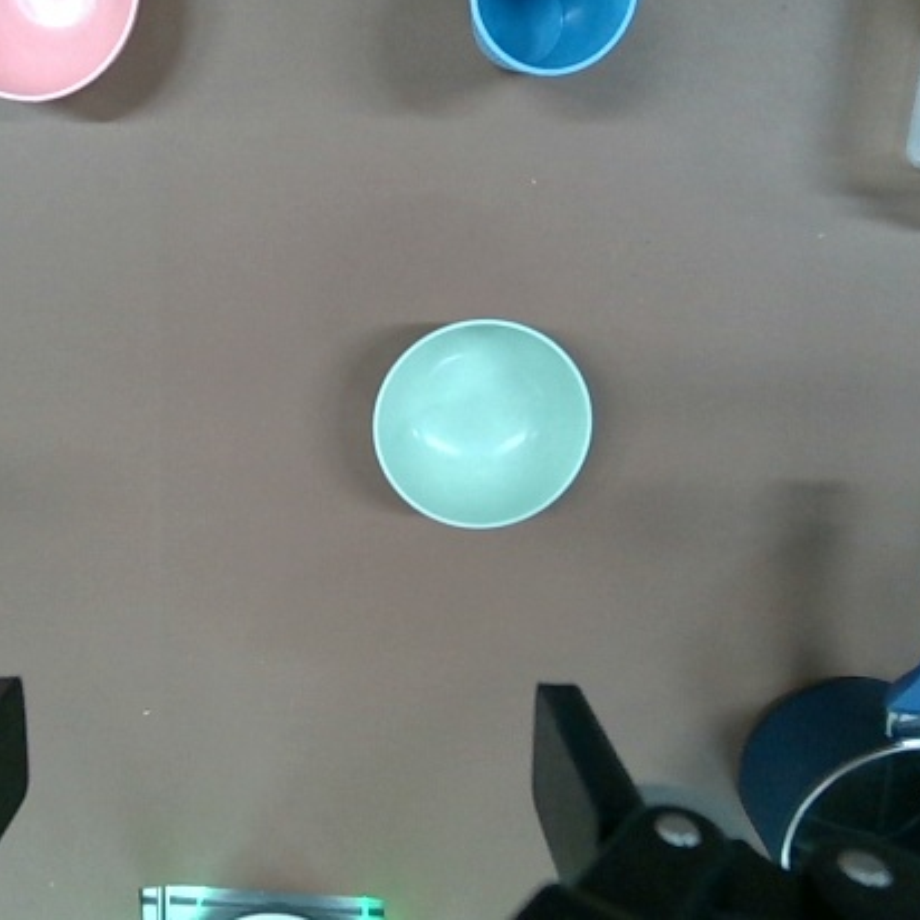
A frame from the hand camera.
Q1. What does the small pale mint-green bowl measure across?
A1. I'd estimate 13.7 centimetres.

